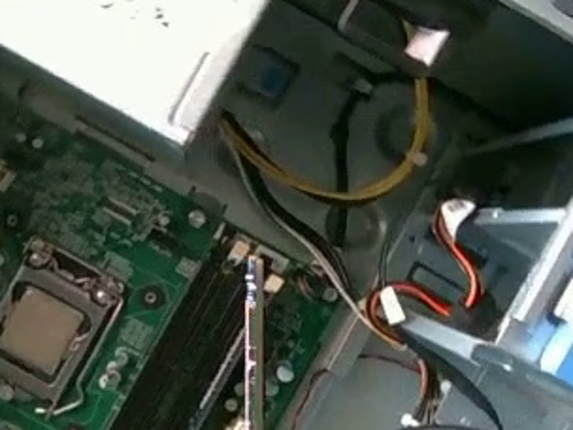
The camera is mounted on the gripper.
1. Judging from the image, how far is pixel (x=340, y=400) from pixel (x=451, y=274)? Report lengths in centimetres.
8.3 centimeters.
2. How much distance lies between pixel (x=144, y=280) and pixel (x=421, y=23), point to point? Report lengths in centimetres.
18.5 centimeters.
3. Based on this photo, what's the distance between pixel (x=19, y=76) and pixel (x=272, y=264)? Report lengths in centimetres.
15.2 centimeters.
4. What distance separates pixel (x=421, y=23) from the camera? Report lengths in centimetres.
22.6 centimeters.
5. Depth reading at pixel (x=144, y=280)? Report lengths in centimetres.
34.9 centimeters.
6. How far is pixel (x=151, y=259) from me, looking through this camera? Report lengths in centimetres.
35.0 centimeters.
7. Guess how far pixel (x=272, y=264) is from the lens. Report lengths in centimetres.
35.4 centimeters.
